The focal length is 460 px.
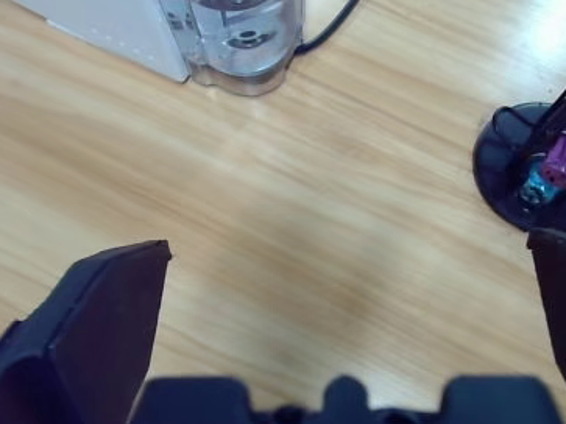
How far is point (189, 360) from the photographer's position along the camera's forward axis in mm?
315

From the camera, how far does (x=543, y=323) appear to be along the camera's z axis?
12.17 inches

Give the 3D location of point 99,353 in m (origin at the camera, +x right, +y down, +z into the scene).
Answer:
(-0.035, 0.027, 0.091)

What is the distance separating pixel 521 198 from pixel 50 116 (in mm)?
360

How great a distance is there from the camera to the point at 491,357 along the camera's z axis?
30.3 centimetres

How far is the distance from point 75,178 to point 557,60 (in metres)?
0.397

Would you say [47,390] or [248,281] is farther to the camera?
[248,281]

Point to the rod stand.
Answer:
(549, 170)

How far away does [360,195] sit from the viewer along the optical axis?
35.2cm

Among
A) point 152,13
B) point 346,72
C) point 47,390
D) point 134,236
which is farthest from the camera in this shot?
point 346,72

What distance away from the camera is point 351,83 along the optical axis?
38.6 centimetres

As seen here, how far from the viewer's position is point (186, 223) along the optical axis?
35.1 cm

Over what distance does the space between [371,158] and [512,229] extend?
0.121 meters

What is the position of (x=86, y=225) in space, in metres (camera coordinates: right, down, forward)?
(-0.139, 0.011, 0.354)

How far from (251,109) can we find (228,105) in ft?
0.061

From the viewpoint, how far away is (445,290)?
1.057 ft

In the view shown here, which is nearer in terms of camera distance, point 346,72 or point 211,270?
point 211,270

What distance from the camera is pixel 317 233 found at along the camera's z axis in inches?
13.50
